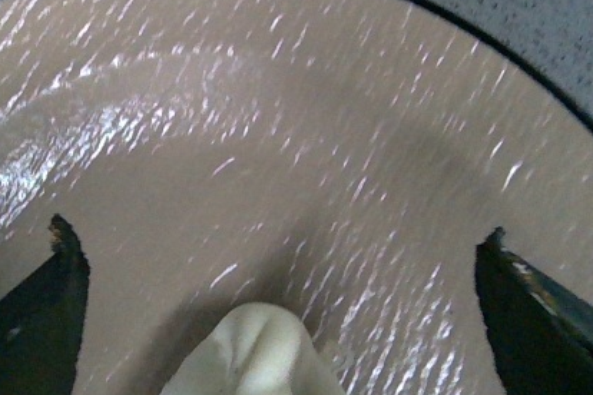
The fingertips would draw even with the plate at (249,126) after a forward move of 0.06 metres.
